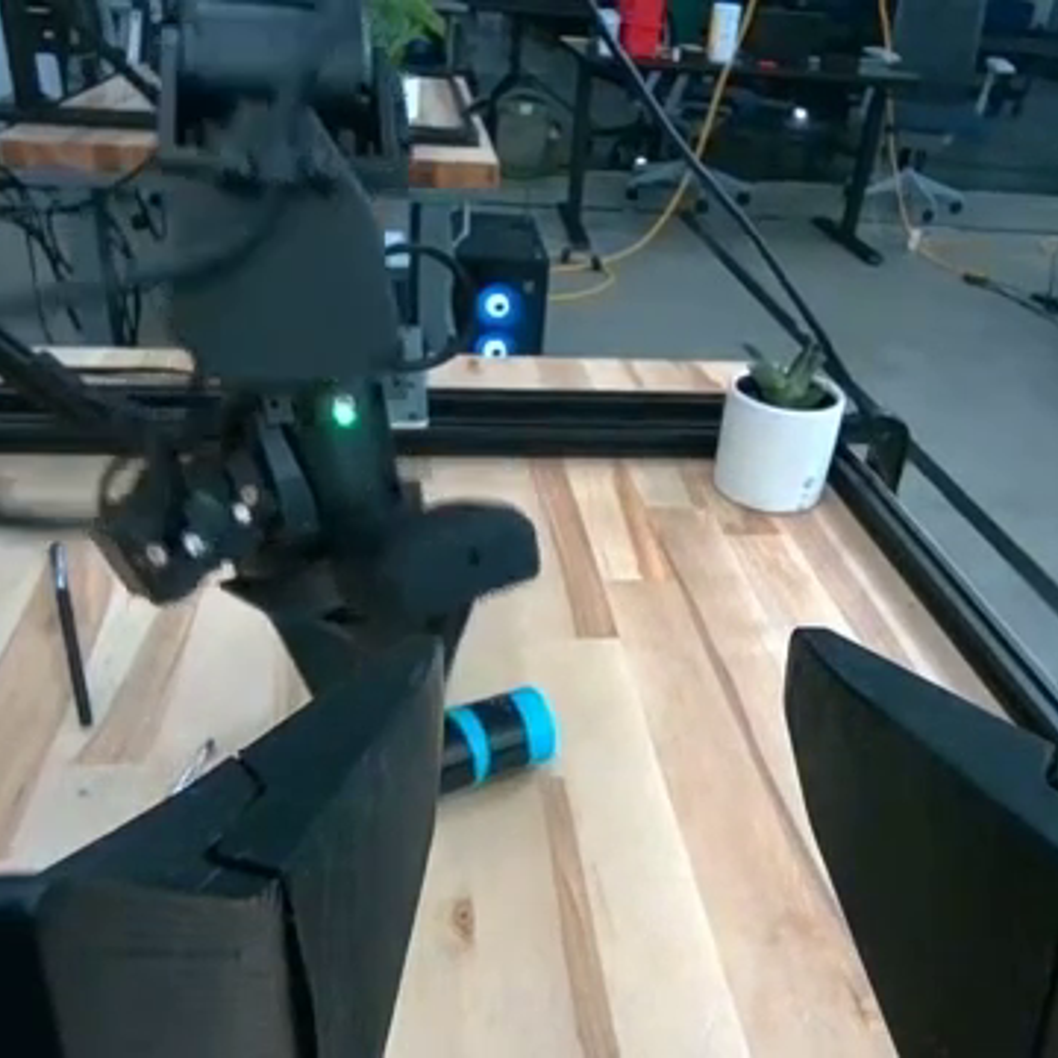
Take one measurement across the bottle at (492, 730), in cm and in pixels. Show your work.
Actual size ≈ 3.2 cm
Edge pixels: (483, 699), (504, 773)
Apparent size = √((504 − 483)² + (773 − 699)²) = 77 px
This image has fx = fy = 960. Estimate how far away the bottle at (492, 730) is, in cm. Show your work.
Depth = focal length × actual size / apparent size = 960 × 3.2 / 77 = 39.9 cm
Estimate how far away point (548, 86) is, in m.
4.594
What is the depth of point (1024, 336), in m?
3.882
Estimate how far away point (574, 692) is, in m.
0.469
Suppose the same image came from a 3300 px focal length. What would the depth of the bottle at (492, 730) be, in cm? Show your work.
Depth = focal length × actual size / apparent size = 3300 × 3.2 / 77 = 137.1 cm
